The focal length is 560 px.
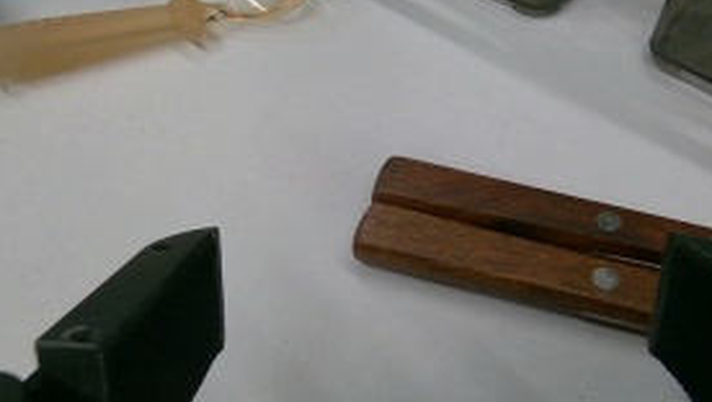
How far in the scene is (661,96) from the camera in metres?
0.175

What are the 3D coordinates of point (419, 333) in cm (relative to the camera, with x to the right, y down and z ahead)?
(1.5, 3.2, 13.3)

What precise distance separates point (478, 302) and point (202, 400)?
0.069 m

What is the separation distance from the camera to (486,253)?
13.5 cm

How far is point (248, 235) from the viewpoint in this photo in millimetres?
157

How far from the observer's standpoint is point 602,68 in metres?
0.185

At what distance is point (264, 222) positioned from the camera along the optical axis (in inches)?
6.24

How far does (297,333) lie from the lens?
0.448 ft

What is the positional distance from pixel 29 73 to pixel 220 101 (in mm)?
72

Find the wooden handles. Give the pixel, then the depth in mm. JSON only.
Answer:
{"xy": [504, 235], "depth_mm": 137}

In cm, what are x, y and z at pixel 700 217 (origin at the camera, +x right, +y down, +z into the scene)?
(9.2, 0.4, 14.6)

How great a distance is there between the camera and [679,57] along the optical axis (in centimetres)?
17.6

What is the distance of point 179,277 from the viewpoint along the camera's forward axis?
0.228 feet

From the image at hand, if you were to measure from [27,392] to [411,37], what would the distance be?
0.176 meters

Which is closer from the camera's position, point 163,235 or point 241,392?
point 241,392

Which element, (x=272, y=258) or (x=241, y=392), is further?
(x=272, y=258)

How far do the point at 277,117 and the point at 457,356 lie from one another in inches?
3.86

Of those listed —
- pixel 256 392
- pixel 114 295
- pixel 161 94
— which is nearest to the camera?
pixel 114 295
